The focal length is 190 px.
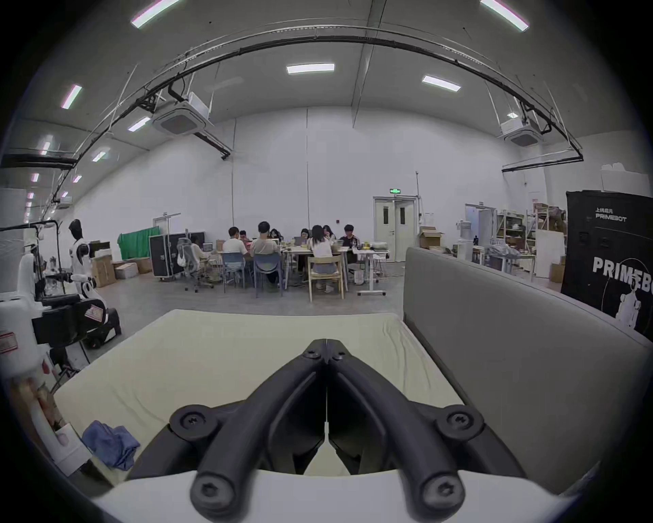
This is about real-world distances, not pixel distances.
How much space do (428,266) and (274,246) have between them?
2652mm

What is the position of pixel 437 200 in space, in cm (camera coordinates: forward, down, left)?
(581.5, -213.7, -385.3)

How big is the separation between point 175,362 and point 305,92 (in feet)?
22.364

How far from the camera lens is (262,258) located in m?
3.124

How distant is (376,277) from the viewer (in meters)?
4.423

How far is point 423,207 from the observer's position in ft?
19.190

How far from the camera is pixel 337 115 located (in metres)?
5.298

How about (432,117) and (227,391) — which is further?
(432,117)

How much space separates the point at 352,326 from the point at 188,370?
103.0 centimetres

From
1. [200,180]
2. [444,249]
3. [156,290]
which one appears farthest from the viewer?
[200,180]

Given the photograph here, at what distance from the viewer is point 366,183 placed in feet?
18.732

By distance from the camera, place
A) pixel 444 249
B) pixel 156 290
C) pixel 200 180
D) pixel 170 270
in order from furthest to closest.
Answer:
pixel 200 180 > pixel 444 249 > pixel 170 270 > pixel 156 290

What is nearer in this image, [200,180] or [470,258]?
[470,258]

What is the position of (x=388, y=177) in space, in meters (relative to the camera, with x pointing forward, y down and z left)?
(5.681, -2.710, -2.008)

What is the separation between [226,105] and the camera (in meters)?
4.327

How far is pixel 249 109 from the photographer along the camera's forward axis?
4.859 metres

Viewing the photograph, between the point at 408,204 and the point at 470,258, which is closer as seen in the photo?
the point at 470,258

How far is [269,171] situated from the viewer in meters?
5.592

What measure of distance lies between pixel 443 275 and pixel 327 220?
531.3 cm

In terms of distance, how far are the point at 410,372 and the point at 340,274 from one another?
2393mm

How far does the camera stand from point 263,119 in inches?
206.90

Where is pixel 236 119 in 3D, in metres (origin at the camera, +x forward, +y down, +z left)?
(5.200, -5.089, 3.224)

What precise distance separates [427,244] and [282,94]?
255.59 inches
